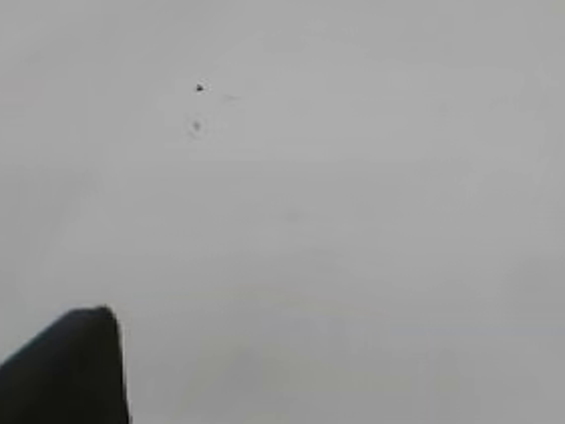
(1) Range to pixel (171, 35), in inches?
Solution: Roughly 18.1 in from the viewpoint.
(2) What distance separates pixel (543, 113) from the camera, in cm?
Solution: 41.8 cm or so.
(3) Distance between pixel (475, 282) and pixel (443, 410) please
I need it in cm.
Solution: The distance is about 5.1 cm.
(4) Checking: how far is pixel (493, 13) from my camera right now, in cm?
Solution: 44.9 cm, roughly.
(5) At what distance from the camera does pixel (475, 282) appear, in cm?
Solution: Pixel (475, 282) sits about 38.1 cm away.
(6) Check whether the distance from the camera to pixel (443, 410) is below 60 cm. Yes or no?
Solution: yes
